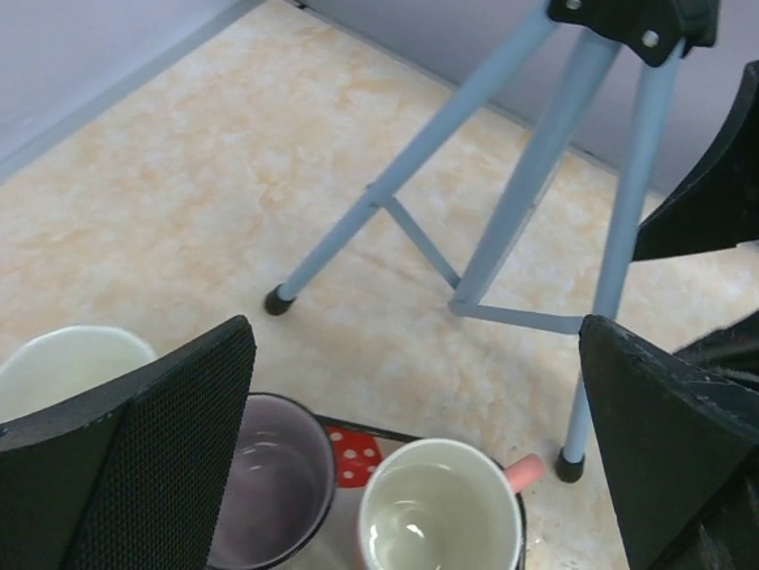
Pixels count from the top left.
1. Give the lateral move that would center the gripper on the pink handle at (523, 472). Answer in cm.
The arm's lateral step to align the jaws with the pink handle at (523, 472) is 5.9 centimetres to the right.
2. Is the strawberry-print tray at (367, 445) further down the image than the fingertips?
Yes.
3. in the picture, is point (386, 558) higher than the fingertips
No.
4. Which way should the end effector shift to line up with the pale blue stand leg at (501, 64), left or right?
Relative to the end effector, the pale blue stand leg at (501, 64) falls on the right.
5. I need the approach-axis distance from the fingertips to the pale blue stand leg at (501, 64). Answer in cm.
In the pointing direction, the distance still to close between the jaws and the pale blue stand leg at (501, 64) is 14.0 centimetres.
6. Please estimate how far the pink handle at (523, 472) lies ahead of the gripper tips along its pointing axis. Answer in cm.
Looking down the gripper's axis, the fingertips are behind the pink handle at (523, 472) by 2.7 centimetres.
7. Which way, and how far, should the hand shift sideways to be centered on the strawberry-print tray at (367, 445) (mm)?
Laterally, the strawberry-print tray at (367, 445) lies away from the gripper tips by 34 millimetres to the left.
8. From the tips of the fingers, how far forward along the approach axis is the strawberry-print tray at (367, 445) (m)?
In the gripper's forward direction, the gap from the tips to the strawberry-print tray at (367, 445) measures 0.069 metres.
